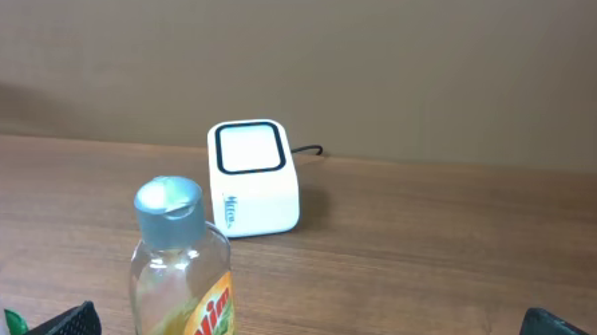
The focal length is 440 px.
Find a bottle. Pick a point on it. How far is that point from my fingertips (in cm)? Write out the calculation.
Where the fingertips would meet: pixel (308, 328), depth ≈ 9.5 cm
Bottle: pixel (181, 284), depth ≈ 20.7 cm
Ahead = object depth - fingertip depth = 20.7 - 9.5 = 11.2 cm
Right of the fingertips ≈ -6.1 cm
Down from the fingertips ≈ 2.0 cm
Total distance = sqrt(ahead^2 + right^2 + down^2) = sqrt(11.2^2 + (-6.1)^2 + 2.0^2) = 12.9 cm
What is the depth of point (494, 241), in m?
0.444
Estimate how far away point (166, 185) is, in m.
0.202
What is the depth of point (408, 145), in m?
0.617
